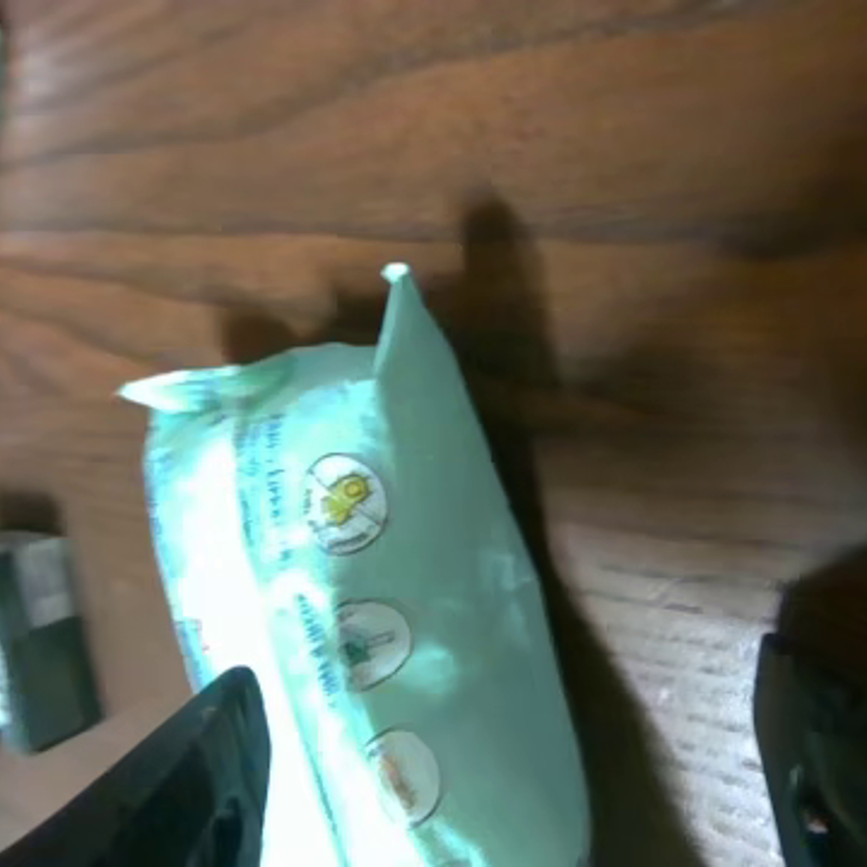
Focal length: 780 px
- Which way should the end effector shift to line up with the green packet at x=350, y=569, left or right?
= left
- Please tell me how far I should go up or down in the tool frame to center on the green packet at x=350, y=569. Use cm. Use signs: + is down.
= -1.4
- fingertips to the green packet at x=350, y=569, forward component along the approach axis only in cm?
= 1.1
